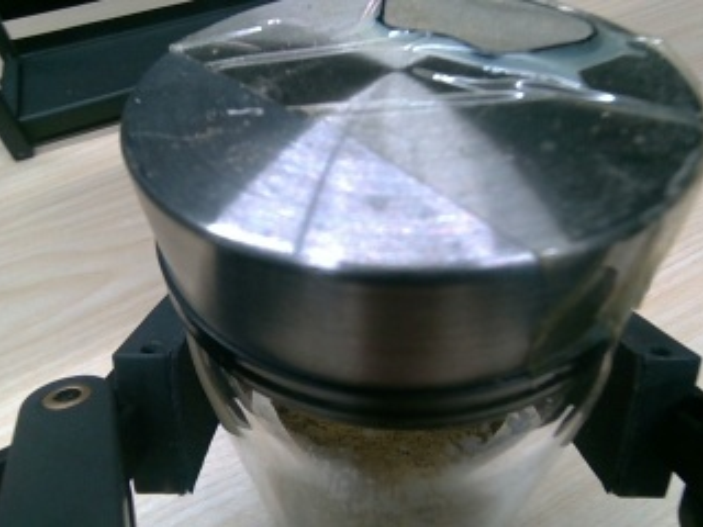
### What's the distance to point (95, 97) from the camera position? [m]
0.269

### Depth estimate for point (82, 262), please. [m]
0.199

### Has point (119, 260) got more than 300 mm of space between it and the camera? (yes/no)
no

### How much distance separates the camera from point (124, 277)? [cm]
19.2

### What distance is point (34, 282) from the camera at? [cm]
19.0

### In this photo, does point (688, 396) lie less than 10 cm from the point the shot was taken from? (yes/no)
yes

